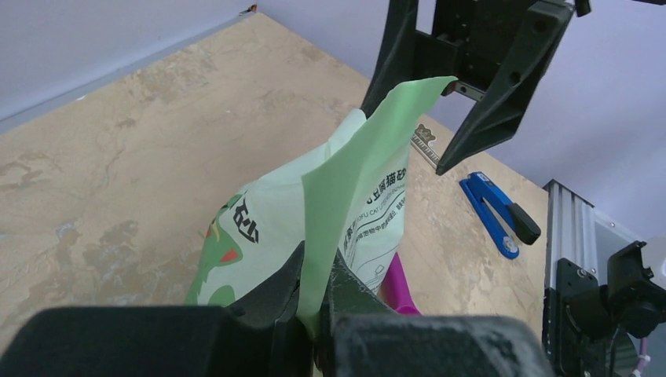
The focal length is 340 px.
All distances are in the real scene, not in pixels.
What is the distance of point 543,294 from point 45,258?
2.092 ft

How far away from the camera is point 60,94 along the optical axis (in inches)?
17.10

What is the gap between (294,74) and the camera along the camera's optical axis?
621mm

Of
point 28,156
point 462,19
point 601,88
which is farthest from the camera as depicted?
point 601,88

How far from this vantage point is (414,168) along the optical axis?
1.907 feet

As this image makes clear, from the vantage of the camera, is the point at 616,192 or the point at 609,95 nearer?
the point at 609,95

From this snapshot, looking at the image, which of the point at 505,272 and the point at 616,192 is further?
the point at 616,192

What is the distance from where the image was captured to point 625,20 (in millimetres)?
496

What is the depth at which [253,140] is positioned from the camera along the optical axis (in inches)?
19.51

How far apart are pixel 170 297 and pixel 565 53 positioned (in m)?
0.669

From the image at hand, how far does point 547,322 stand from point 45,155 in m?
0.684

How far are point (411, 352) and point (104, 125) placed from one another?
51.1cm

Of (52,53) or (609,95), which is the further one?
(609,95)

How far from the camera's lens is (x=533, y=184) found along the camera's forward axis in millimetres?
673

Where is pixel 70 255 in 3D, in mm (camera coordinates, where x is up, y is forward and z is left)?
(-63, 331, 266)

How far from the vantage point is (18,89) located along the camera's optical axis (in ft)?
1.322

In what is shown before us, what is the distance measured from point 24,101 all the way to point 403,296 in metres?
0.515

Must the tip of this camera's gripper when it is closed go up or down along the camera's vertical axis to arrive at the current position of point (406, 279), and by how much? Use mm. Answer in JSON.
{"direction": "down", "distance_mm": 91}

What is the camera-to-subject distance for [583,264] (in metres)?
0.576

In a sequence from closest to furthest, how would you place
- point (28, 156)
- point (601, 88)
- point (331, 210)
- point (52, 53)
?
point (331, 210) < point (28, 156) < point (52, 53) < point (601, 88)

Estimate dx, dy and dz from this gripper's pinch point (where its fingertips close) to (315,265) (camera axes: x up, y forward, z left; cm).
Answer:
(0.4, -5.1, -0.1)

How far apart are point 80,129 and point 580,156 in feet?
2.669

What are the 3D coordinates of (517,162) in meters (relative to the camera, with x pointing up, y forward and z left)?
(0.060, 0.701, -0.376)

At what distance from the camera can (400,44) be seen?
27.2cm

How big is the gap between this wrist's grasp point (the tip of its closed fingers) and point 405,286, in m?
0.277

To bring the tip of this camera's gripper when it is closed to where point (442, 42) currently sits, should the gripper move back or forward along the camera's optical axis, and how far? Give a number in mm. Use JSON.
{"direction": "forward", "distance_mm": 124}

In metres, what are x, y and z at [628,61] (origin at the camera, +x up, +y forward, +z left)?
(0.201, 0.517, -0.450)
